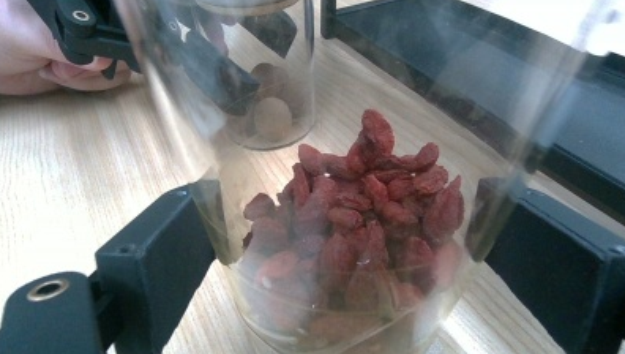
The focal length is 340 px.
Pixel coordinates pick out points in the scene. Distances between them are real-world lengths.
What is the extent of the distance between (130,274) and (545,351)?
12.5 cm

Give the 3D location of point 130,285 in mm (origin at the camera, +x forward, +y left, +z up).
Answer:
(62, 33, -19)

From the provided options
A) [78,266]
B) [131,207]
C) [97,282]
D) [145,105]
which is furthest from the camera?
[145,105]

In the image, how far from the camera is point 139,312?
0.207ft

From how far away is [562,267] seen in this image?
2.56 inches

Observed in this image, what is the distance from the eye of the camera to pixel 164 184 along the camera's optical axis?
17.3cm

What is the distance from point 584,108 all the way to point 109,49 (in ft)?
0.757

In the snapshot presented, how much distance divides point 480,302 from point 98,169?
0.190 m

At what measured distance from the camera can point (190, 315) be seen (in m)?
0.123

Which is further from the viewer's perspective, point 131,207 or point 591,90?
point 591,90

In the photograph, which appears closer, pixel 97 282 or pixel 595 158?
pixel 97 282

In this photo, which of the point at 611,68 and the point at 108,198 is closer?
the point at 108,198

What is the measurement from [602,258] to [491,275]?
77 millimetres

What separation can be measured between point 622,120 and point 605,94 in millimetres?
27

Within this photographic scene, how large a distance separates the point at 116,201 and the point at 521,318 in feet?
0.584

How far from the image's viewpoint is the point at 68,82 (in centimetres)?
21.7

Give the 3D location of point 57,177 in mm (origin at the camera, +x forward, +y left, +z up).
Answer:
(180, 132, 0)

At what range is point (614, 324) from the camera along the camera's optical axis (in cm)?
6.0

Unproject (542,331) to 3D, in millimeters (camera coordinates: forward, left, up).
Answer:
(114, -78, -52)

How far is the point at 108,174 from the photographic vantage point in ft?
0.589

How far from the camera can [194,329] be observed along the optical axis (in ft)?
0.391

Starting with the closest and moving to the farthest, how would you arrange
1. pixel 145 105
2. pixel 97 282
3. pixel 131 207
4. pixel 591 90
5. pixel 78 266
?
pixel 97 282, pixel 78 266, pixel 131 207, pixel 591 90, pixel 145 105

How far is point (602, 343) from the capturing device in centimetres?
6.1
